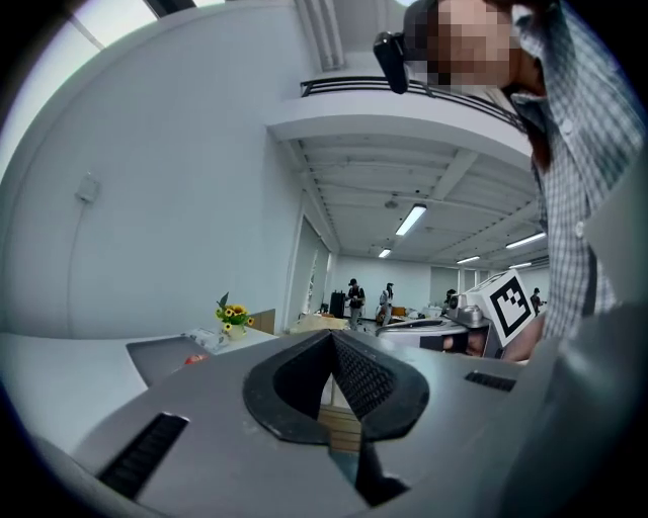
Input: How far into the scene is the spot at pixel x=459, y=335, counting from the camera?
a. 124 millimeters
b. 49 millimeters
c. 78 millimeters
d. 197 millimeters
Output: a. 124 millimeters
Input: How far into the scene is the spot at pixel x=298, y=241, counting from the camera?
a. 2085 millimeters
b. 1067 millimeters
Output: a. 2085 millimeters
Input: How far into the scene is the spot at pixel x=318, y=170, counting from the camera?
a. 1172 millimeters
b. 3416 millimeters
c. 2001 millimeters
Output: c. 2001 millimeters
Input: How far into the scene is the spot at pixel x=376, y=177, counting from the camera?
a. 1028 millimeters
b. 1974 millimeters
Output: b. 1974 millimeters
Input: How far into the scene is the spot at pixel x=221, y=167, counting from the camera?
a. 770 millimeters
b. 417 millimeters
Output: a. 770 millimeters
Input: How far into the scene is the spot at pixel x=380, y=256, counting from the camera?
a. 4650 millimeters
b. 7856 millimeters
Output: a. 4650 millimeters
